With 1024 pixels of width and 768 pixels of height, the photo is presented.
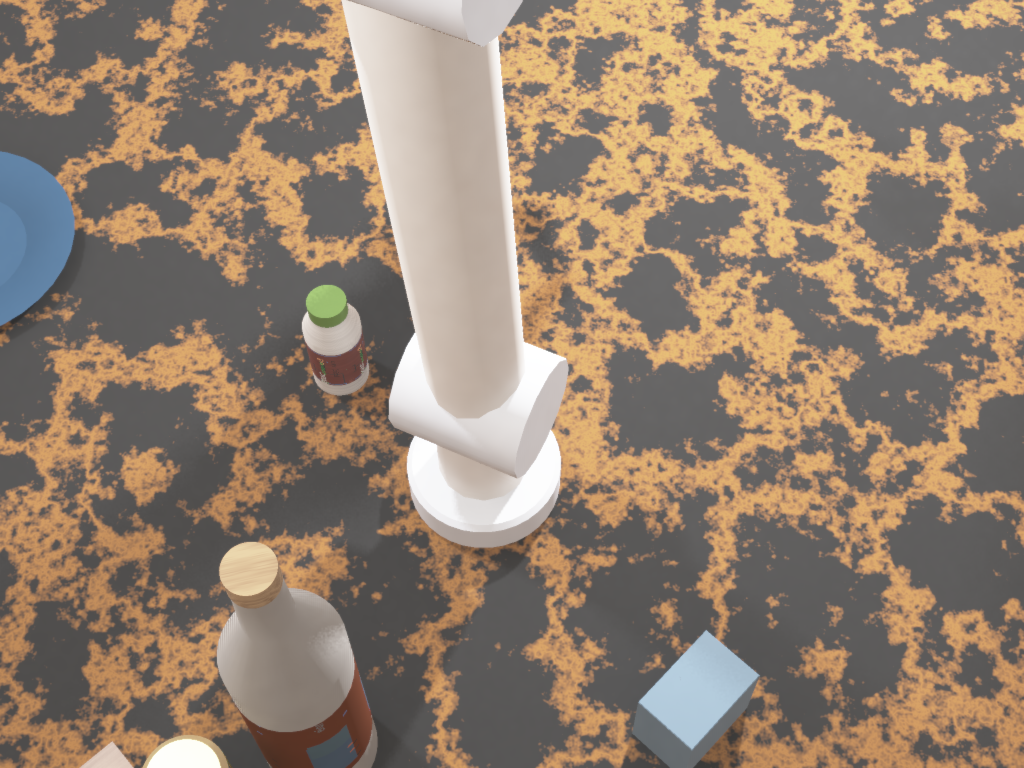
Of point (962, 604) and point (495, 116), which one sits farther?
point (962, 604)

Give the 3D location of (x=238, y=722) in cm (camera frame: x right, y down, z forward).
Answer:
(-19.1, 23.6, 99.5)

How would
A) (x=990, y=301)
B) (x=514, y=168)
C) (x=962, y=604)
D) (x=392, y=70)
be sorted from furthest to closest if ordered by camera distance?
(x=514, y=168) > (x=990, y=301) > (x=962, y=604) > (x=392, y=70)

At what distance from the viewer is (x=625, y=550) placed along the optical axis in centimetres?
105.9

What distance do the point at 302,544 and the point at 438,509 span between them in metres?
0.110

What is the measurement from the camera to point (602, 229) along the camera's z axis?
3.980 feet

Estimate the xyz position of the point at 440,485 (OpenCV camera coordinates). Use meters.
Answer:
(-0.053, 0.075, 1.050)

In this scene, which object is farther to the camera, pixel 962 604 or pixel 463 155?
pixel 962 604

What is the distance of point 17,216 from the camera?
122.3cm

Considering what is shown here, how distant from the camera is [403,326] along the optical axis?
116.4 centimetres

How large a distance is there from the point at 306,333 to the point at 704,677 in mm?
390

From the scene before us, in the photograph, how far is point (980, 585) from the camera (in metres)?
1.041

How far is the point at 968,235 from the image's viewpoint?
1.205m

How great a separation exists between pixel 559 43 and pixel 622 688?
2.038 ft

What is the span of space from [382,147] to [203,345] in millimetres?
510

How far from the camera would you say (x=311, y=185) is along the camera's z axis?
4.073 ft

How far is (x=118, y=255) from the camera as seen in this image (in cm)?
120.5
